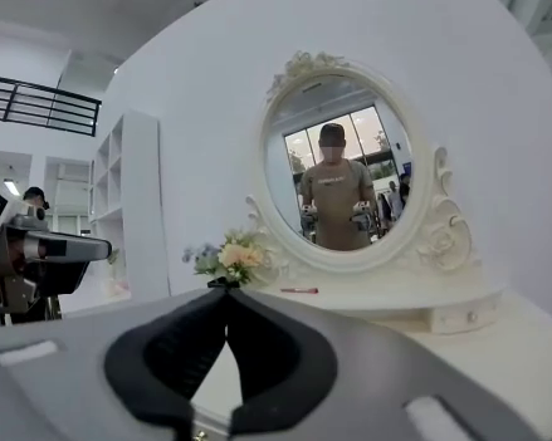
farther from camera: the point at (97, 87) or the point at (303, 215)? Answer in JSON.
=> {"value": "point at (97, 87)"}
In three-dimensional space, how far apart are the point at (303, 239) and the point at (303, 215) in cm? Answer in JSON.
=> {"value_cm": 8.1}
I want to know how far the point at (278, 163) is from the camera. (in cm) Answer in JSON.
=> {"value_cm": 69.4}
Compare the depth of the point at (321, 58) and the point at (97, 106). Which is farther? Answer in JSON.
=> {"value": "point at (97, 106)"}
The point at (186, 146): less than 40 centimetres from camera? Answer in JSON.
=> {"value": false}
Estimate the distance between the camera and the point at (303, 239). (in cm) Answer in JSON.
=> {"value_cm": 64.9}
